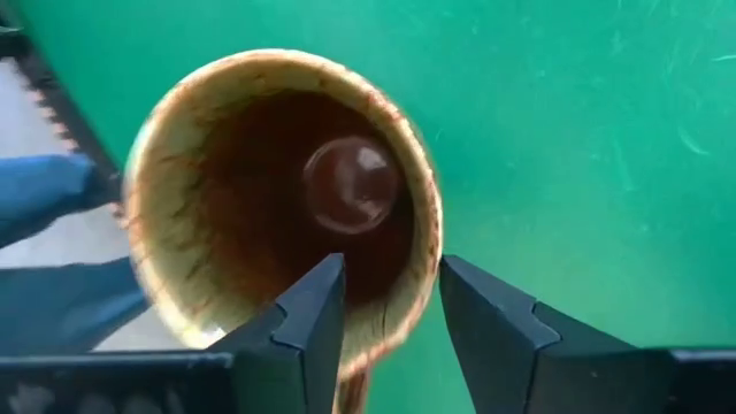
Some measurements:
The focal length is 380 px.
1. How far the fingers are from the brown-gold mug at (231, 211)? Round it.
3 in
